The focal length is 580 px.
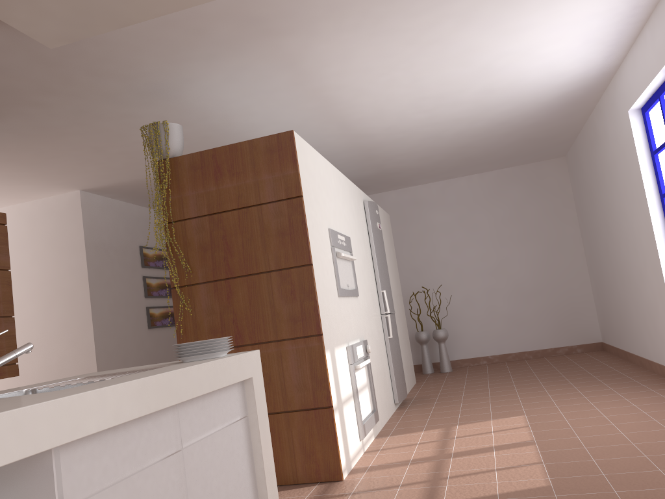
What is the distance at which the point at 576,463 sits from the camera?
2.85 m

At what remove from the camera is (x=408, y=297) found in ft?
25.7

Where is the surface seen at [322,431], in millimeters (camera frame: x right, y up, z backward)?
(-56, -1009, -3190)

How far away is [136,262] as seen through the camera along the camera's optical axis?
648 cm

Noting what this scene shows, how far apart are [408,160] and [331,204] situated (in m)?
2.71

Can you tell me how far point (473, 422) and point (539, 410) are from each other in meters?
0.50

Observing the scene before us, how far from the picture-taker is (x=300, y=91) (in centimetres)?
409

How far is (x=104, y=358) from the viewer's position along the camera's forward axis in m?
5.67

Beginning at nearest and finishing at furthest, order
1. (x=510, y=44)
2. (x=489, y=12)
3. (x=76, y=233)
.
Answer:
(x=489, y=12), (x=510, y=44), (x=76, y=233)

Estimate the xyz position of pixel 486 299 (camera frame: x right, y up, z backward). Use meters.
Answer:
(2.02, -0.65, -7.57)

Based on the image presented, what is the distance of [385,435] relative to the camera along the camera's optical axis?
4145 millimetres

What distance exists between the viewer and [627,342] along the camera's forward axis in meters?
5.90

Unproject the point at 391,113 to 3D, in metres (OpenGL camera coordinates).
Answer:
(0.49, 1.14, -4.83)

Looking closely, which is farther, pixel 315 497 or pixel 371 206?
pixel 371 206

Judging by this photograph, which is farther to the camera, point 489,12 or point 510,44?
point 510,44

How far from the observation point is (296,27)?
3.20 m

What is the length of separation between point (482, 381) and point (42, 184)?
4774mm

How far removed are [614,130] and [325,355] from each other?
346 centimetres

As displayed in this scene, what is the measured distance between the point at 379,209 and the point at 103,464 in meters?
5.01

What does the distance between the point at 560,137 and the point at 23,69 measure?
17.6 ft

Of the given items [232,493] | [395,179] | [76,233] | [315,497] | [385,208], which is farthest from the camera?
[385,208]

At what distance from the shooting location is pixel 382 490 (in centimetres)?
287

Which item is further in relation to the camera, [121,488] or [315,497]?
[315,497]
